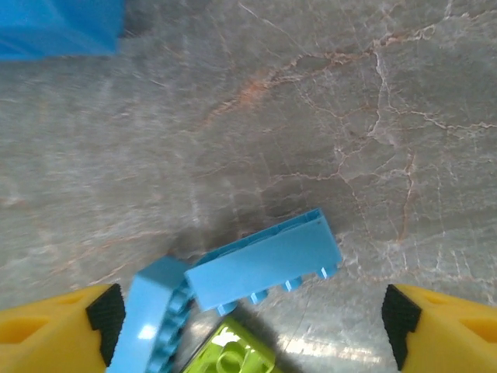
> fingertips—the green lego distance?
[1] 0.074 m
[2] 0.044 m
1
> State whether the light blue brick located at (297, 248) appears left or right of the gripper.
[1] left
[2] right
2
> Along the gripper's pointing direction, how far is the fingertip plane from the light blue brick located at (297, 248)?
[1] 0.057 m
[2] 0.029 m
2
